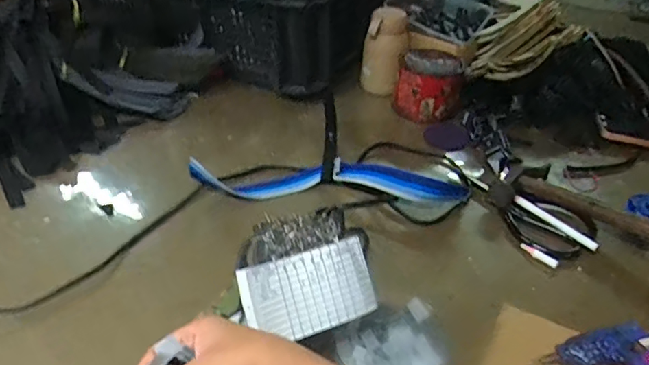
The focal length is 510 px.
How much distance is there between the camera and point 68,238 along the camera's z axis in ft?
1.856

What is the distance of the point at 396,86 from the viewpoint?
83.6cm

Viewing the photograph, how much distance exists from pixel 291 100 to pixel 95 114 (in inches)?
12.11

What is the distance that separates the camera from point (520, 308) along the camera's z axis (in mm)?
503

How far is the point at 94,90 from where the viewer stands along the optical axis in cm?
77.4

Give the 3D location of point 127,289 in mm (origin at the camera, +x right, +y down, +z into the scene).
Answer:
(-194, 105, 502)

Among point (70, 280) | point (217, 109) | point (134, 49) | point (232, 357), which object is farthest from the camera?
point (134, 49)

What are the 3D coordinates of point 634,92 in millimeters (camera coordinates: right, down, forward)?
(528, -153, 866)

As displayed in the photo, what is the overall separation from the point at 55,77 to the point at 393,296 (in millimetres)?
564

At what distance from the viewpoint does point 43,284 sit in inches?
20.04

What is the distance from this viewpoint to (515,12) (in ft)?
3.009

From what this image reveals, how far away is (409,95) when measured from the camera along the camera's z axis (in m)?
0.819

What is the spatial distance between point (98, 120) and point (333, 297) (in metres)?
0.539

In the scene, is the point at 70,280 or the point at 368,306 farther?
the point at 70,280

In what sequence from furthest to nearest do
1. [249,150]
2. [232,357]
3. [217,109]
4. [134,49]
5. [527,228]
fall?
[134,49] → [217,109] → [249,150] → [527,228] → [232,357]

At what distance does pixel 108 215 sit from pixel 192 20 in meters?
0.421

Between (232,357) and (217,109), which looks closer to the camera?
(232,357)

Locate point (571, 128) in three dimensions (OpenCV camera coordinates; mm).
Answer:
(401, -87, 824)

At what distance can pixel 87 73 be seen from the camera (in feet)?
2.537

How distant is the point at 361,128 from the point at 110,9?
507 mm

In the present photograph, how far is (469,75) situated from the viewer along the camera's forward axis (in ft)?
2.650

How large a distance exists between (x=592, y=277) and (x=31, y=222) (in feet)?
2.055

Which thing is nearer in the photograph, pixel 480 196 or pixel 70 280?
pixel 70 280
